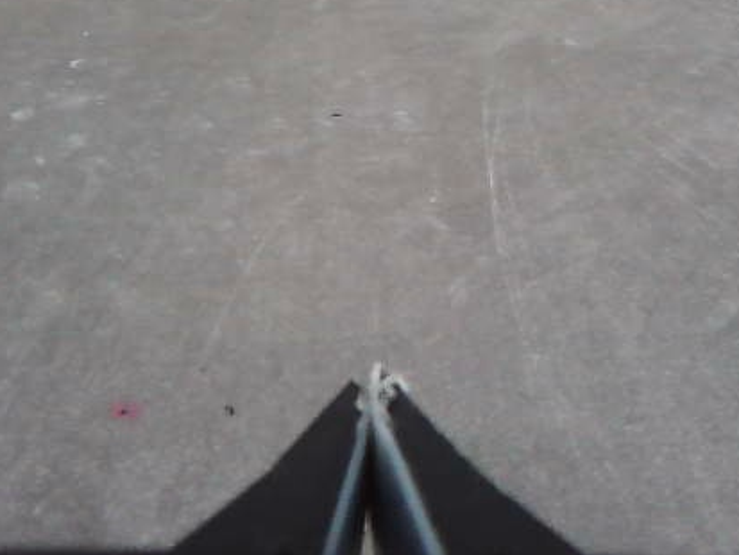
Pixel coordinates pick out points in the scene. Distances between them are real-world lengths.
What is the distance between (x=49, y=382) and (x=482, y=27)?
0.464 m

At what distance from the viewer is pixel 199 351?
31.9cm

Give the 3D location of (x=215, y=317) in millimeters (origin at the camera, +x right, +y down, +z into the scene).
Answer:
(-64, 17, 336)

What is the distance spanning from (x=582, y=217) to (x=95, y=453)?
0.843 feet

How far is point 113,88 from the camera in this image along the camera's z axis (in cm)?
51.9

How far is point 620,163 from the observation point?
0.456m

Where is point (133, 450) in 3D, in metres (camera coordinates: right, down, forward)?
(-0.080, 0.059, 0.279)

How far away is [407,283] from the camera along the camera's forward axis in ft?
1.181

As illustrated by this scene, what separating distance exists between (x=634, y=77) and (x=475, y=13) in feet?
0.543

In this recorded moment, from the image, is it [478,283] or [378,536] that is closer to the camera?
[378,536]

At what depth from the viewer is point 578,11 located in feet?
2.229

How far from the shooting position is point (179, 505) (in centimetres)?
26.1

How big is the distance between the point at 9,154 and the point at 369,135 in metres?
0.200

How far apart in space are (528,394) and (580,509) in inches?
2.05

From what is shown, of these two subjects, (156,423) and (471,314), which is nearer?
(156,423)

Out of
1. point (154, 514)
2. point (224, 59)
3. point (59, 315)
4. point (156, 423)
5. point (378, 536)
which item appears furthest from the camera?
point (224, 59)

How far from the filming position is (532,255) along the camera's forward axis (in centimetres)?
38.1

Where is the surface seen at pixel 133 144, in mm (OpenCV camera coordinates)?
(-135, -76, 459)

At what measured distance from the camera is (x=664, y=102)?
0.526m

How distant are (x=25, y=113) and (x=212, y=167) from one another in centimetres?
13.4

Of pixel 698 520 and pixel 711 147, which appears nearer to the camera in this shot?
pixel 698 520

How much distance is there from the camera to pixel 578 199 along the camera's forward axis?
0.423 meters

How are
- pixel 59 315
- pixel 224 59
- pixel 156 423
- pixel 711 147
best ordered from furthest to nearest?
pixel 224 59 > pixel 711 147 > pixel 59 315 > pixel 156 423
